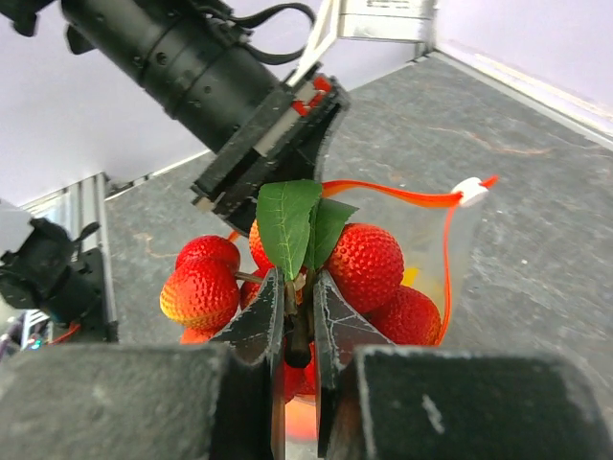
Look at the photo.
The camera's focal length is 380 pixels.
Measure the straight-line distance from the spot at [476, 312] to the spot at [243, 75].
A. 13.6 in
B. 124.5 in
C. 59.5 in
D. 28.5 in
A
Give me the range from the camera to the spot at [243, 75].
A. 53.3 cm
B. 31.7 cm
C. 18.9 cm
C
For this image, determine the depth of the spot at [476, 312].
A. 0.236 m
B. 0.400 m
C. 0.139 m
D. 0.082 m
B
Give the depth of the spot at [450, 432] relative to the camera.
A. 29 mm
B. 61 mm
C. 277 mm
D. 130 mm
A
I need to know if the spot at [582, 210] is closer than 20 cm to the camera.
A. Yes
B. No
B
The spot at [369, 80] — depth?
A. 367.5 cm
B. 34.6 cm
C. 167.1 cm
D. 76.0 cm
D
